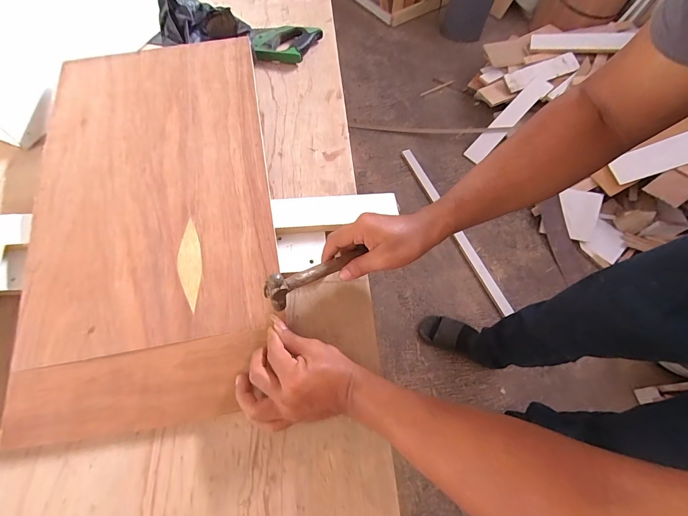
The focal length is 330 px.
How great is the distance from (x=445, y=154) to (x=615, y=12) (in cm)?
109.9

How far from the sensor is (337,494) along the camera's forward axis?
37.8 centimetres

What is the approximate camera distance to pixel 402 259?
1.340ft

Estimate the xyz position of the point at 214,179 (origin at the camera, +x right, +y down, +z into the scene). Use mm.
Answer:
(-197, -119, 498)

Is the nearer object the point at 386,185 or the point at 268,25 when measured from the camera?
the point at 268,25

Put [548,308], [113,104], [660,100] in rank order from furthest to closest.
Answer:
1. [548,308]
2. [113,104]
3. [660,100]

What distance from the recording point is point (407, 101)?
63.81 inches

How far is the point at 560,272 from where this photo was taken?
1277mm

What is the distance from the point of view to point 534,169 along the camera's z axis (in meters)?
0.382

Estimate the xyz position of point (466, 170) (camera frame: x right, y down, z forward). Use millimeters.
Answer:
(533, -386, 1468)

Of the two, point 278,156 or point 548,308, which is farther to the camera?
point 548,308

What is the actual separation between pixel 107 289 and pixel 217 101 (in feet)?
1.089

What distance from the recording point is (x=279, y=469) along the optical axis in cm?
38.8

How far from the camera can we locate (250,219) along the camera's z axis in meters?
0.477

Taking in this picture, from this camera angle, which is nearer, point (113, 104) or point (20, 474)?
point (20, 474)

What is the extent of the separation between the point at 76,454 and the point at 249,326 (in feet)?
0.779

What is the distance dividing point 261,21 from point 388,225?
67.4 centimetres

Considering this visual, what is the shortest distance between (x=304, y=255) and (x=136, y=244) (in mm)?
233

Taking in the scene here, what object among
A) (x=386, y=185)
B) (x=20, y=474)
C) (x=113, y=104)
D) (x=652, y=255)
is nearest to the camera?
(x=20, y=474)

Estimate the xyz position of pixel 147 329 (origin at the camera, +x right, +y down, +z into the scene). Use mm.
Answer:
(-252, 91, 423)

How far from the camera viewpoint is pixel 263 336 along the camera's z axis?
1.411ft

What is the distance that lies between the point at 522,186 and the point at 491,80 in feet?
4.711

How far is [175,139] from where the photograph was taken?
0.509 meters
